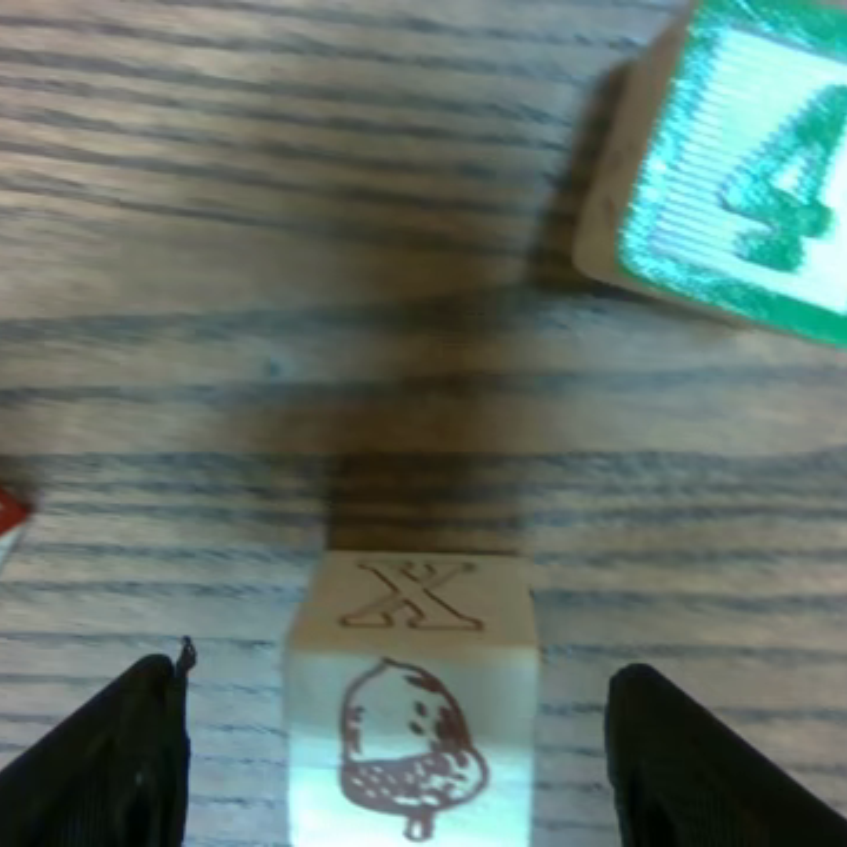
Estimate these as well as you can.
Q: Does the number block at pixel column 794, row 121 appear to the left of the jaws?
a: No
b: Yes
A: a
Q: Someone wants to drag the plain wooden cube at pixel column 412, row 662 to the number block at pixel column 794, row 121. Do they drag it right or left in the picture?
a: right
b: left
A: a
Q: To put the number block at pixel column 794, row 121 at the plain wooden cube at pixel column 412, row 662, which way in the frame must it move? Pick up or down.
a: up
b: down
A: b
